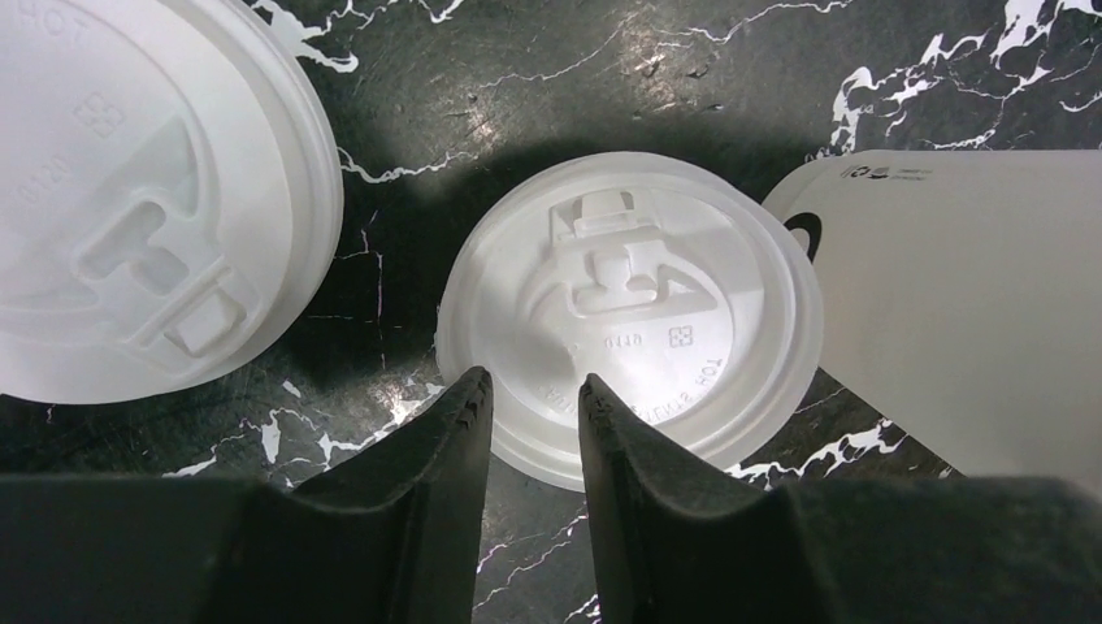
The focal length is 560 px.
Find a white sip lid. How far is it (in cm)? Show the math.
Pixel: (633, 278)
Opposite edges: (437, 345), (816, 288)
Size in pixels = √((816 − 437)² + (345 − 288)²) = 383 px
Actual size ≈ 9.9 cm
Distance from the camera = focal length × actual size ÷ size in pixels = 560 × 9.9 ÷ 383 = 14.5 cm
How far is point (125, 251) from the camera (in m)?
0.104
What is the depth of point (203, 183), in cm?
10.3
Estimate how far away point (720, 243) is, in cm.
13.8
